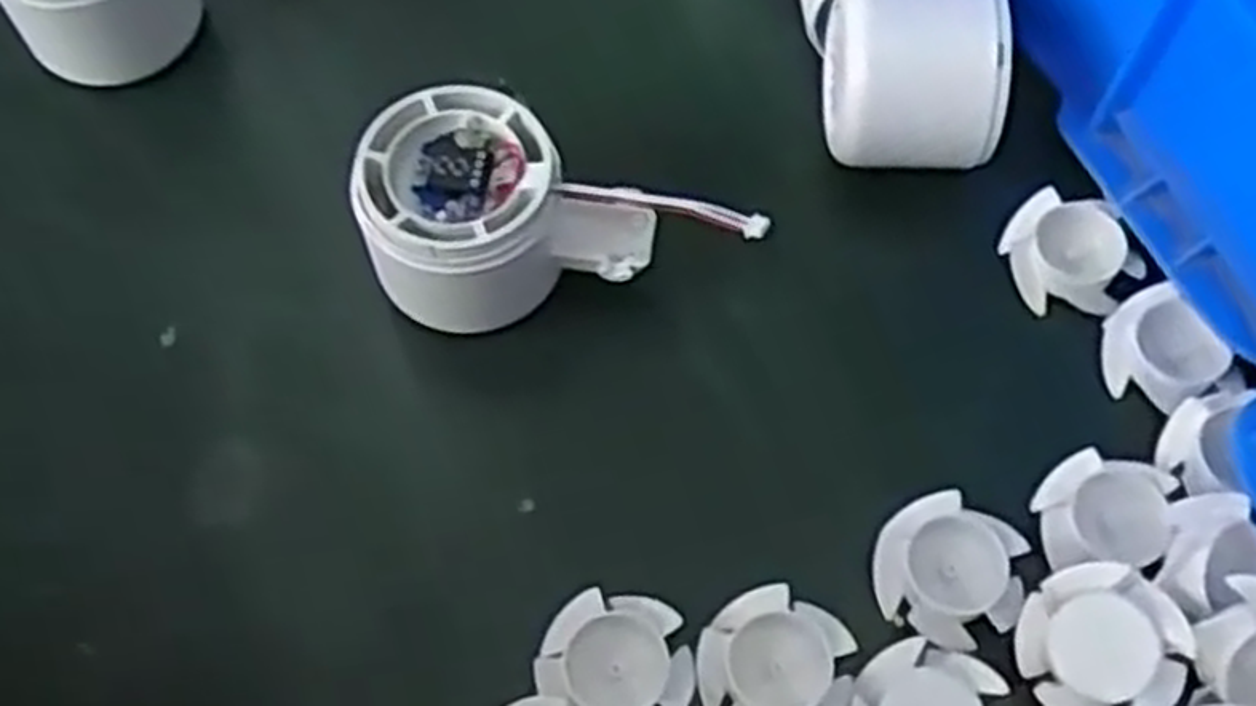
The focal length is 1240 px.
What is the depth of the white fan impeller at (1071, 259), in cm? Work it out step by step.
Opposite edges: (1031, 195), (1108, 315)
Real size ≈ 4.4 cm
Apparent size = √((1108 − 1031)² + (315 − 195)²) = 143 px
Distance = focal length × real size / apparent size = 1240 × 4.4 / 143 = 38.2 cm
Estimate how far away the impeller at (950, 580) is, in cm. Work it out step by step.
Opposite edges: (950, 489), (950, 649)
Real size ≈ 4.4 cm
Apparent size = 649 − 489 = 160 px
Distance = focal length × real size / apparent size = 1240 × 4.4 / 160 = 34.1 cm
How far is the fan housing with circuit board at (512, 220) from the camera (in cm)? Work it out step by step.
Opposite edges: (429, 328), (760, 214)
Real size ≈ 10.3 cm
Apparent size = √((760 − 429)² + (328 − 214)²) = 350 px
Distance = focal length × real size / apparent size = 1240 × 10.3 / 350 = 36.5 cm
